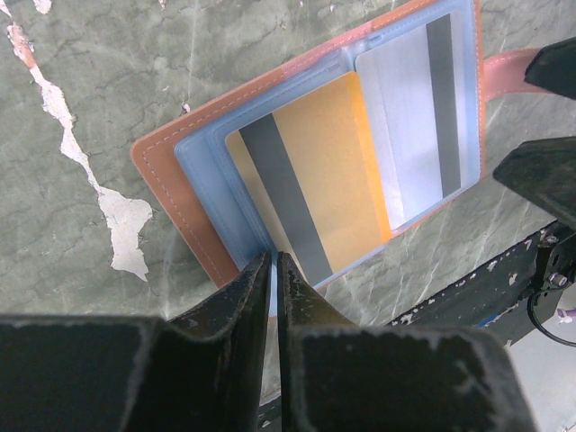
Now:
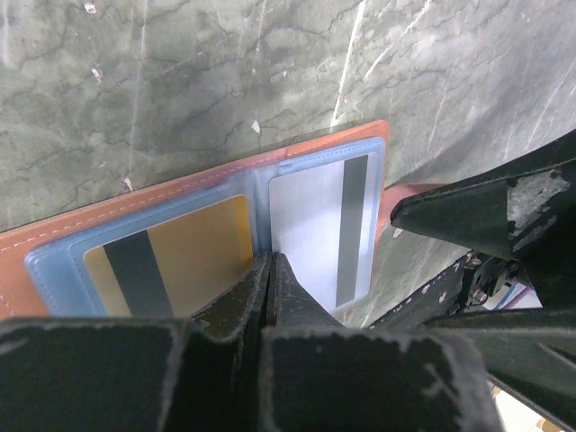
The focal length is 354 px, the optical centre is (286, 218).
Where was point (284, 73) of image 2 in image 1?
[331, 7]
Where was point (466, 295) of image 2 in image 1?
[541, 279]
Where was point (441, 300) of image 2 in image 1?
[511, 281]
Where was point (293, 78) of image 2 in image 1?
[340, 13]
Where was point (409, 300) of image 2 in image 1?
[473, 275]
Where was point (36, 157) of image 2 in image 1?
[111, 76]
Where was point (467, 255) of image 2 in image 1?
[541, 231]
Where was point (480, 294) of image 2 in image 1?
[558, 278]
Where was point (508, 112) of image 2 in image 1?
out of view
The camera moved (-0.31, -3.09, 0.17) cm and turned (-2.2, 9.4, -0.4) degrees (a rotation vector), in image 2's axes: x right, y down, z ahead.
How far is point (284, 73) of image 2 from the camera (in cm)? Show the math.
Match in image 1: (331, 7)
Lens distortion: small
Without the rotation = (331, 7) rotated by (2.2, -9.4, 0.4) degrees = (275, -10)
Shift in y = -10 - 73 = -83 px
Pixels from centre = -10 - 218 = -228 px
Depth = (focal length * move down - pixels from centre * move ahead) / shift = (354 * (-3.09) - (-228) * 0.17) / (-83) = (-1093.86 - (-38.76)) / (-83) = -1055.1 / (-83) = 12.7 cm
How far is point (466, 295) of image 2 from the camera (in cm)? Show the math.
Match in image 1: (541, 279)
Lens distortion: small
Without the rotation = (541, 279) rotated by (2.2, -9.4, 0.4) degrees = (460, 261)
Shift in y = 261 - 295 = -34 px
Pixels from centre = 261 - 218 = 43 px
Depth = (focal length * move down - pixels from centre * move ahead) / shift = (354 * (-3.09) - 43 * 0.17) / (-34) = (-1093.86 - 7.31) / (-34) = -1101.17 / (-34) = 32.4 cm
